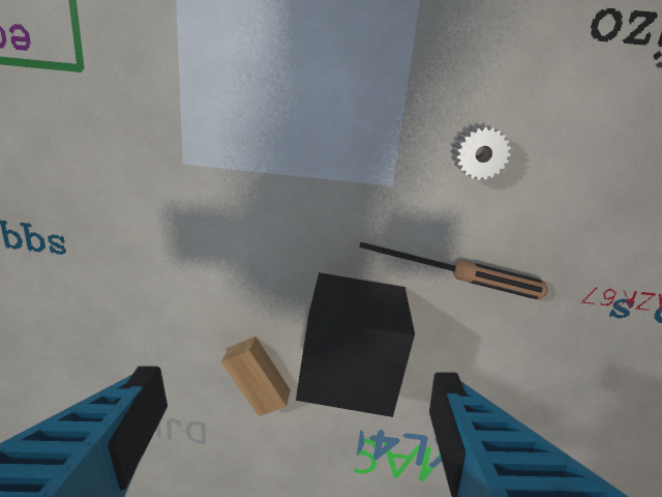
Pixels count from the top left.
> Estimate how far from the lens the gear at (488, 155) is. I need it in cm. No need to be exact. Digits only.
20
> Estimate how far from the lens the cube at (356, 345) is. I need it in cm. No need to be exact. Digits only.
20
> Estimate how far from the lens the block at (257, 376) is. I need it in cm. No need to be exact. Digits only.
25
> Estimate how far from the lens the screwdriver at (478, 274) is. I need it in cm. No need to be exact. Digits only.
22
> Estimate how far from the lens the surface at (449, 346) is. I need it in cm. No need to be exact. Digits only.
25
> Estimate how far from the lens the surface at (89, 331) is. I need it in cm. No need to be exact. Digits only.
27
